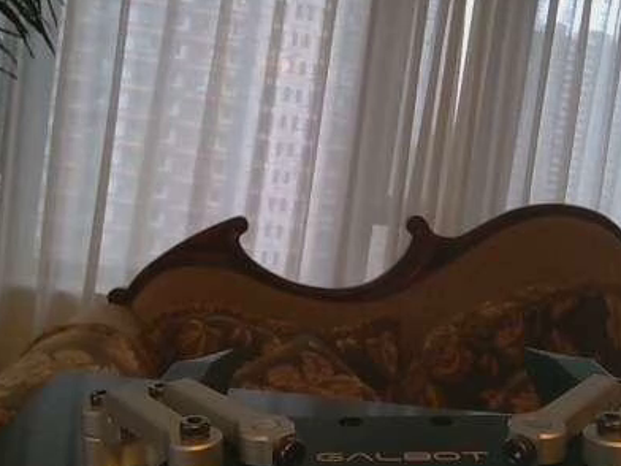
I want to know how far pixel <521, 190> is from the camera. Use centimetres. 259
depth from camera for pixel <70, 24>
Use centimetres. 235
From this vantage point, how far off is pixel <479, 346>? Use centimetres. 170
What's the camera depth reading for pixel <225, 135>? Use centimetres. 244
